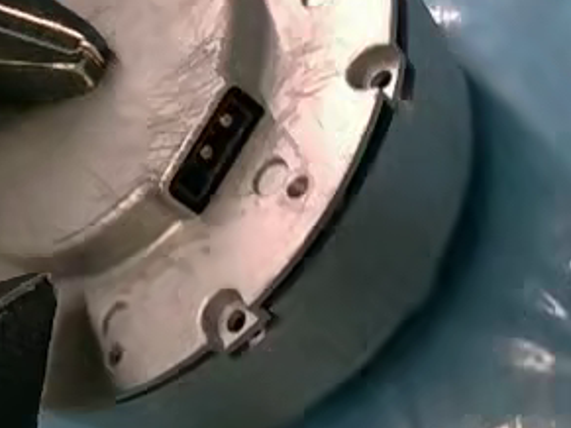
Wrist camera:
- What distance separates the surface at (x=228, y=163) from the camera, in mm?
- around 103 mm
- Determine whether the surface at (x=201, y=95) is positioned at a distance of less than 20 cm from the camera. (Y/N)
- Y
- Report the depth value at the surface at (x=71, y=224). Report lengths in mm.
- around 103 mm
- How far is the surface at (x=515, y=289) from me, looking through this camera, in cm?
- around 11.5 cm
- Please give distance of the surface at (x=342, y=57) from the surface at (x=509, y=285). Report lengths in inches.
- around 1.7 in
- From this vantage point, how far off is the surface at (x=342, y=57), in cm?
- around 10.2 cm
